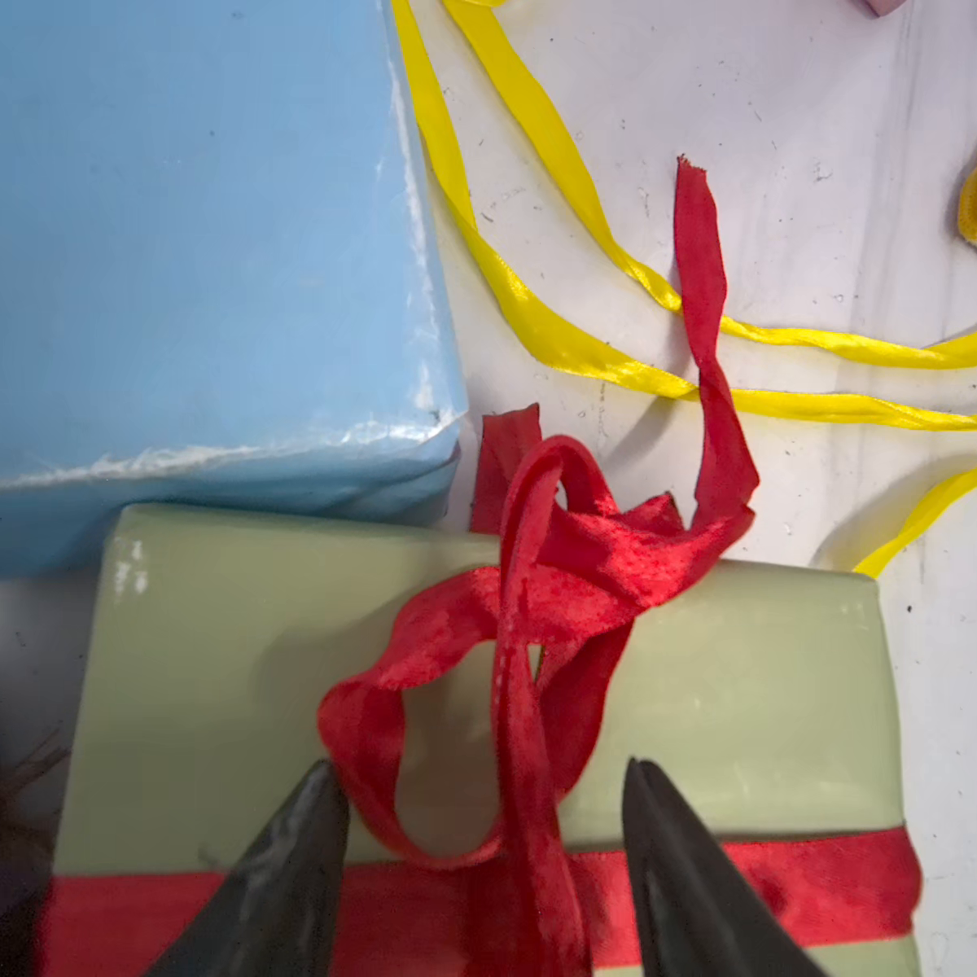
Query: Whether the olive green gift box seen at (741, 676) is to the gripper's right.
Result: Yes.
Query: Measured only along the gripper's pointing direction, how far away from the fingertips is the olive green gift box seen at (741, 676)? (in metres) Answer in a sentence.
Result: Measured along the approach axis, the fingertips are short of the olive green gift box seen at (741, 676) by 0.027 metres.
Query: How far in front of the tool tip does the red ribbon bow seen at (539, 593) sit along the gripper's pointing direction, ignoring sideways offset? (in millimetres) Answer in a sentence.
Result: Depth-wise, along the approach, the red ribbon bow seen at (539, 593) lies in front of the fingers by 20 millimetres.
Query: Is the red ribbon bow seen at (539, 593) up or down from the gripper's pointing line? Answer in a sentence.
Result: For pointing at the red ribbon bow seen at (539, 593), the required vertical shift in the gripper's frame is up.
